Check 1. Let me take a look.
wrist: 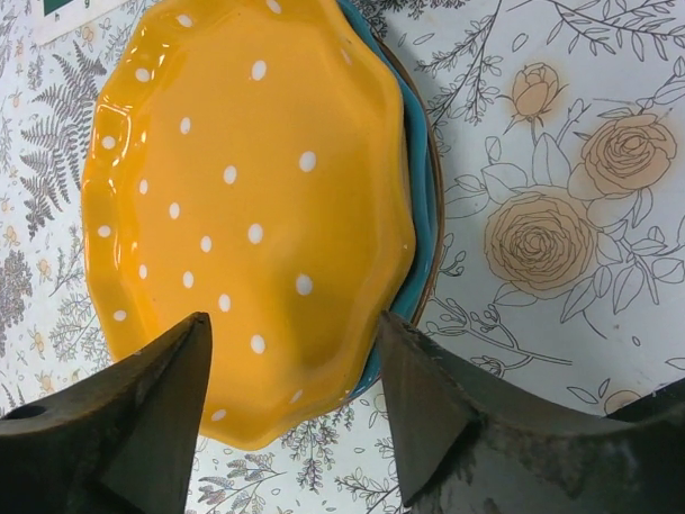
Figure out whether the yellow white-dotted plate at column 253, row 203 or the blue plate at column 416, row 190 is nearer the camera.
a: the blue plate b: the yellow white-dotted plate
a
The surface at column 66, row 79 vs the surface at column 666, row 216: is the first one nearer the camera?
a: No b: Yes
a
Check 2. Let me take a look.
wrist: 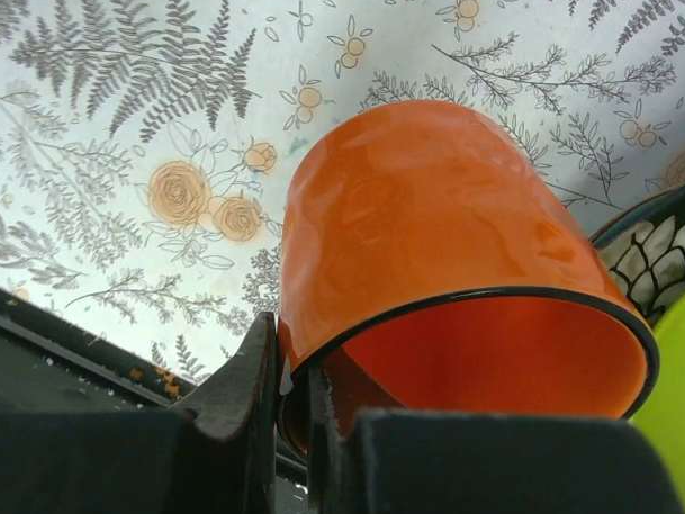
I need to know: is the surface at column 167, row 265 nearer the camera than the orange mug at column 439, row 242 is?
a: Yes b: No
b
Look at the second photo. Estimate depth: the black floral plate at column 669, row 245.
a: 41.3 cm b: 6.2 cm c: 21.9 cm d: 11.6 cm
c
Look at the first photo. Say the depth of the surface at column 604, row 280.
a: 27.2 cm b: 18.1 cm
b
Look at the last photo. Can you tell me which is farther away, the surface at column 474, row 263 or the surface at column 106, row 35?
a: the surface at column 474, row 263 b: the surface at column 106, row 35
b
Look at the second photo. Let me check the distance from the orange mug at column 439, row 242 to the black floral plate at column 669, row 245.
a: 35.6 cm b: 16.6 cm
b
